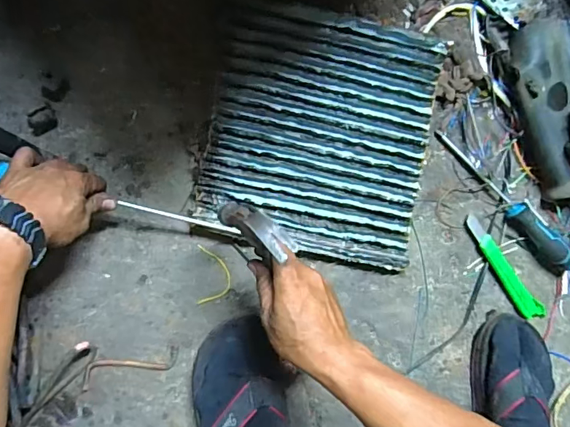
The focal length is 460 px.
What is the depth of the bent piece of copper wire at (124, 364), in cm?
56.0
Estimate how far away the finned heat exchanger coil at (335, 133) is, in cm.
58.6
